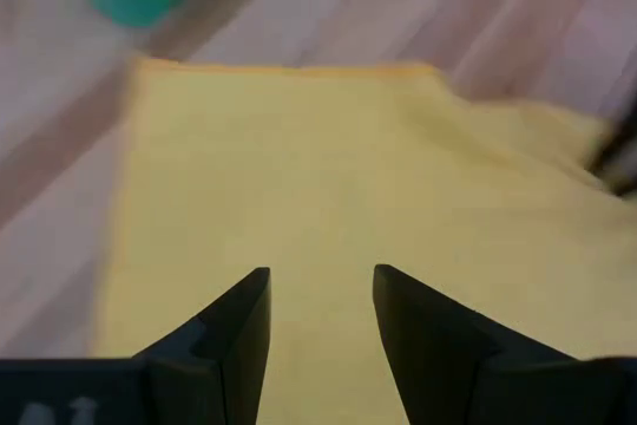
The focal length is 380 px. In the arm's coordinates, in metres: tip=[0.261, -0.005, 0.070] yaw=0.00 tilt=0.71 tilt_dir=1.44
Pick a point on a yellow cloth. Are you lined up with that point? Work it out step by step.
Yellow cloth: pixel (317, 172)
Spot straight below the gripper: (289, 313)
Error right in the image ≈ 0.016 m
Error up in the image ≈ 0.076 m
Image right, in the arm's axes = (cos(yaw), sin(yaw)) = (cos(0.00), sin(0.00)) = (1.000, 0.000)
Image up, in the arm's axes = (-sin(yaw), cos(yaw)) = (0.000, 1.000)
Move = error right × image right + error up × image up = 0.016 × (1.000, 0.000) + 0.076 × (0.000, 1.000) = (0.016, 0.076) m
New position = tip + move = (0.261, -0.005) + (0.016, 0.076) = (0.277, 0.071) m
Distance to move = √(0.016² + 0.076²) = 0.078 m
Lined up (within 0.02 m)? 0.078 ≥ 0.02, so no
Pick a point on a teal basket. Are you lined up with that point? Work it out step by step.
Teal basket: pixel (138, 18)
Spot straight below the gripper: (289, 313)
Error right in the image ≈ -0.091 m
Error up in the image ≈ 0.169 m
Image right, in the arm's axes = (cos(yaw), sin(yaw)) = (cos(0.00), sin(0.00)) = (1.000, 0.000)
Image up, in the arm's axes = (-sin(yaw), cos(yaw)) = (0.000, 1.000)
Move = error right × image right + error up × image up = -0.091 × (1.000, 0.000) + 0.169 × (0.000, 1.000) = (-0.091, 0.169) m
New position = tip + move = (0.261, -0.005) + (-0.091, 0.169) = (0.170, 0.164) m
Distance to move = √((-0.091)² + 0.169²) = 0.192 m
Lined up (within 0.02 m)? 0.192 ≥ 0.02, so no
